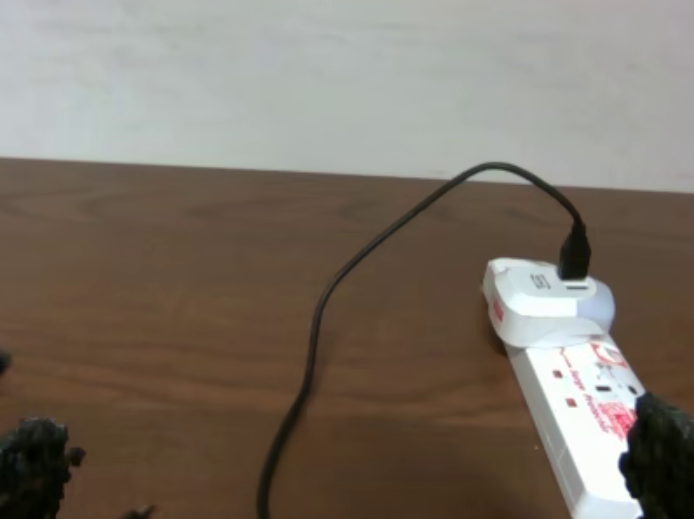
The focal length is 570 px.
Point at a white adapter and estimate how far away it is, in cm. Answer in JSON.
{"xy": [550, 312], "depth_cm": 34.0}
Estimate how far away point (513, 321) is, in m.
0.34
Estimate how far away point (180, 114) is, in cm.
59.4
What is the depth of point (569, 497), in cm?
27.0
